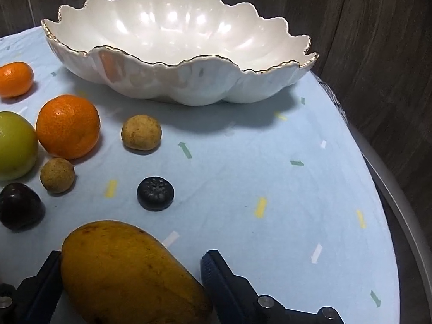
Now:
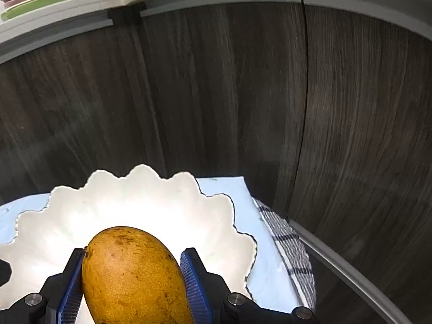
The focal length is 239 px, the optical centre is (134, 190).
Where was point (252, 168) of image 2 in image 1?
hidden
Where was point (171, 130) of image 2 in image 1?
hidden
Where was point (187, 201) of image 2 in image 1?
[246, 20]
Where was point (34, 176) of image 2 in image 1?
hidden
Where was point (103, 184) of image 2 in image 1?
out of view
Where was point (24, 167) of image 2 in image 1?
[77, 0]
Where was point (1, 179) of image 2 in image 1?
[51, 6]
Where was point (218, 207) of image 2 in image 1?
[274, 24]
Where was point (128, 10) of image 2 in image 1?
out of view
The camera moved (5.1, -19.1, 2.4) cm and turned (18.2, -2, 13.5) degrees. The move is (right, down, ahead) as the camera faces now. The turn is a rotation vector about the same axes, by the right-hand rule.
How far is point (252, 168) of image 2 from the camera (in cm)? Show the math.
In image 1: hidden, so can't triangulate
Depth by eye ≈ 35.7 cm
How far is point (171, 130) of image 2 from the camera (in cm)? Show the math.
In image 1: hidden, so can't triangulate
Depth by eye ≈ 54.6 cm
